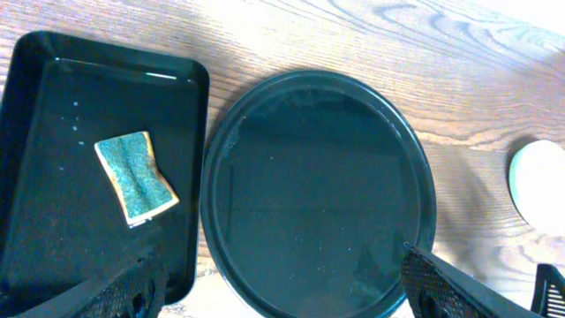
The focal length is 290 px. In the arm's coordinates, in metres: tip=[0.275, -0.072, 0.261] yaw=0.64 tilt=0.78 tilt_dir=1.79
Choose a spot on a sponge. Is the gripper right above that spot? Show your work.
Sponge: at (147, 197)
Where the gripper would land: (200, 237)
Offset right in the picture ≈ -0.059 m
Offset up in the picture ≈ 0.041 m
Picture right, in the arm's axes = (cos(yaw), sin(yaw)) = (cos(0.64), sin(0.64)) = (0.802, 0.597)
Picture up, in the arm's axes = (-sin(yaw), cos(yaw)) = (-0.597, 0.802)
Move = offset right * picture right + offset up * picture up = -0.059 * (0.802, 0.597) + 0.041 * (-0.597, 0.802) = (-0.072, -0.002) m
Target = tip + move = (0.275, -0.072) + (-0.072, -0.002) = (0.203, -0.074) m
Distance to move = sqrt((-0.072)^2 + (-0.002)^2) = 0.072 m
Lined up (within 0.02 m)? 0.072 >= 0.02, so no
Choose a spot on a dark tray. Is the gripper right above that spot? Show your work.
Dark tray: at (65, 233)
Where the gripper would land: (200, 237)
Offset right in the picture ≈ -0.134 m
Offset up in the picture ≈ 0.004 m
Picture right, in the arm's axes = (cos(yaw), sin(yaw)) = (cos(0.64), sin(0.64)) = (0.802, 0.597)
Picture up, in the arm's axes = (-sin(yaw), cos(yaw)) = (-0.597, 0.802)
Move = offset right * picture right + offset up * picture up = -0.134 * (0.802, 0.597) + 0.004 * (-0.597, 0.802) = (-0.110, -0.077) m
Target = tip + move = (0.275, -0.072) + (-0.110, -0.077) = (0.165, -0.149) m
Distance to move = sqrt((-0.110)^2 + (-0.077)^2) = 0.134 m
Lined up (within 0.02 m)? 0.134 >= 0.02, so no
